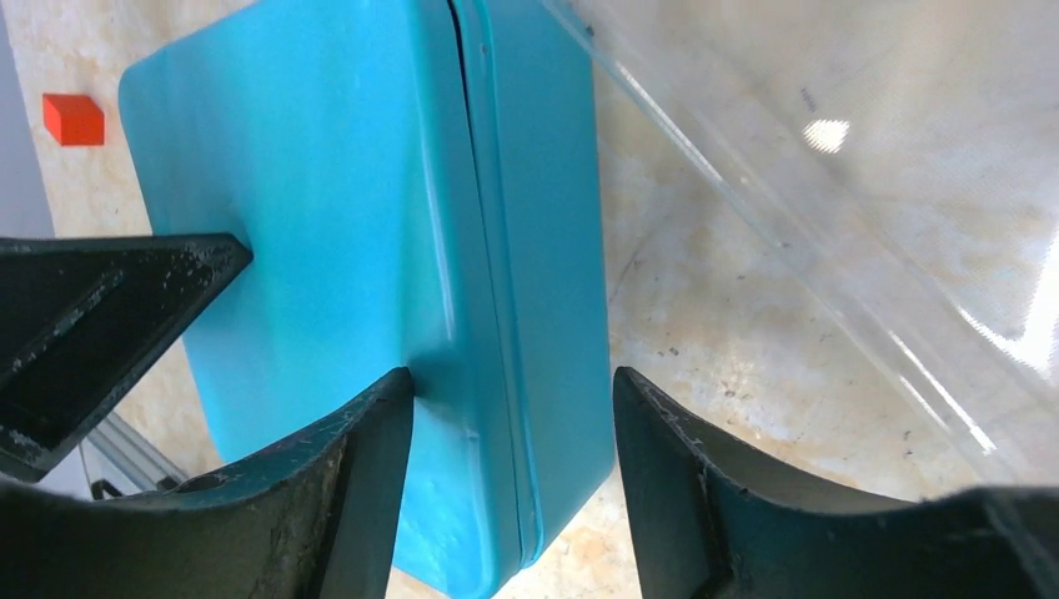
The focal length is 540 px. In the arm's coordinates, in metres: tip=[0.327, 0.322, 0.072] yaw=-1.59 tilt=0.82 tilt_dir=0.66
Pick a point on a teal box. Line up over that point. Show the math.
Teal box: pixel (362, 131)
Going straight down, the gripper lands at: (515, 377)
Offset right in the picture ~ -0.034 m
Offset up in the picture ~ 0.064 m
Picture right, in the arm's axes = (cos(yaw), sin(yaw)) = (cos(-1.59), sin(-1.59)) = (-0.019, -1.000)
Picture up, in the arm's axes = (-sin(yaw), cos(yaw)) = (1.000, -0.019)
Move = offset right * picture right + offset up * picture up = -0.034 * (-0.019, -1.000) + 0.064 * (1.000, -0.019) = (0.065, 0.033) m
New position = tip + move = (0.327, 0.322) + (0.065, 0.033) = (0.392, 0.355) m
Distance to move = sqrt(0.065**2 + 0.033**2) = 0.073 m
Lined up before moving (within 0.02 m)? 0.073 >= 0.02, so no
